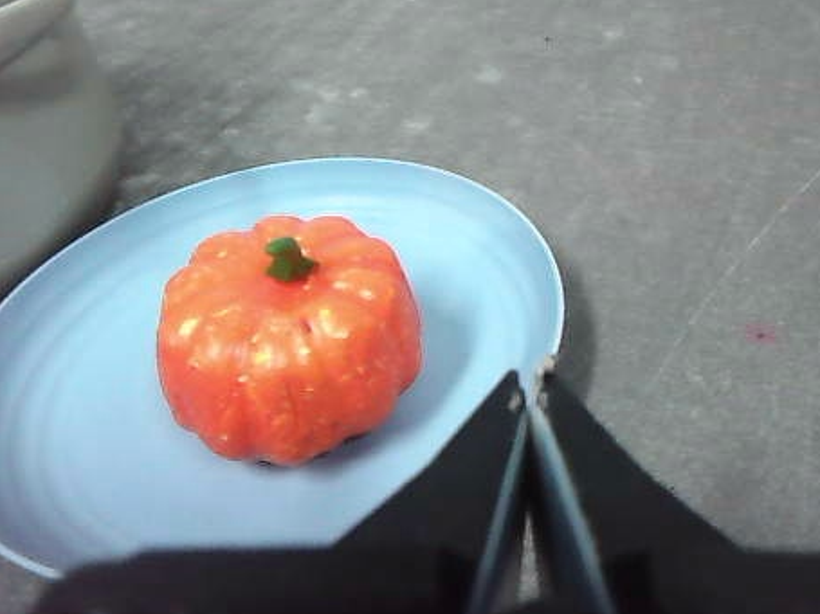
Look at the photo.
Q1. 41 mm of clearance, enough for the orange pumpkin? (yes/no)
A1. No.

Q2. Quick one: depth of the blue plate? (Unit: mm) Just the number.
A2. 255

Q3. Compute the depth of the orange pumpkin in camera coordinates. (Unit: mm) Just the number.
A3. 229

